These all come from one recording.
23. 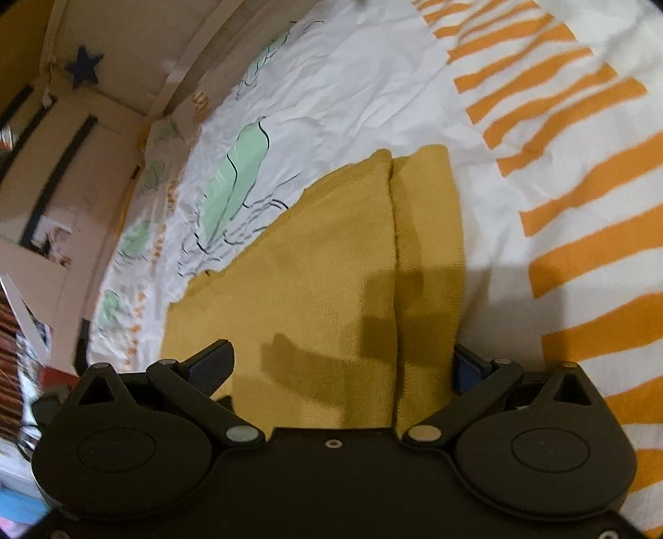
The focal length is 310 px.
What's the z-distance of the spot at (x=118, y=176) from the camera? 112 cm
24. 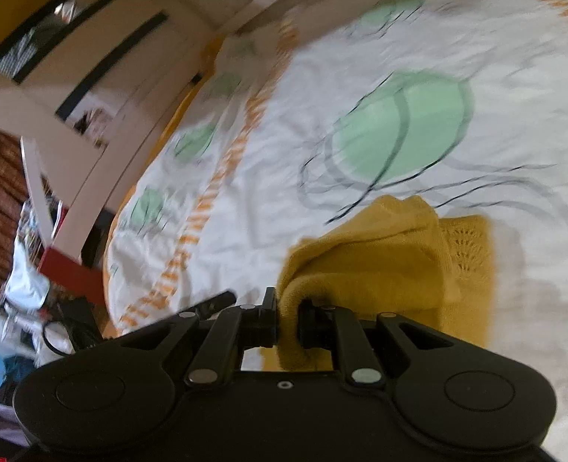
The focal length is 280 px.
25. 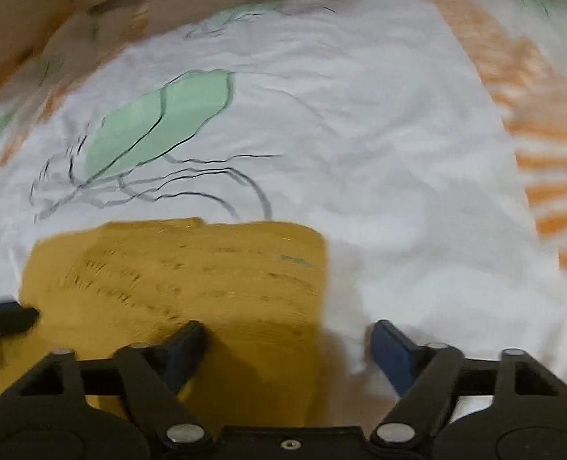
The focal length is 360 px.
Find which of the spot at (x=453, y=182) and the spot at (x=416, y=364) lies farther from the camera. the spot at (x=453, y=182)
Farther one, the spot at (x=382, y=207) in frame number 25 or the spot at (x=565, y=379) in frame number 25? the spot at (x=382, y=207) in frame number 25
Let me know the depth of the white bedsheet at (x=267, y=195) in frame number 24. 47 cm
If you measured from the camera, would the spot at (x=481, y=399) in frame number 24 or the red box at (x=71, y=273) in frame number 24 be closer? the spot at (x=481, y=399) in frame number 24
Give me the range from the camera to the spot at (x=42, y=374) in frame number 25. 7 cm
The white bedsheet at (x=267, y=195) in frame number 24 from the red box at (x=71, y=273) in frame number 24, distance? 81 cm
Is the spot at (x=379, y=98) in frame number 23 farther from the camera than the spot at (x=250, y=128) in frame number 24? nope
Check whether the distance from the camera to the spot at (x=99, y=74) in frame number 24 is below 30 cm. nope
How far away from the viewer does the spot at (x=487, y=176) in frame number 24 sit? 22 cm
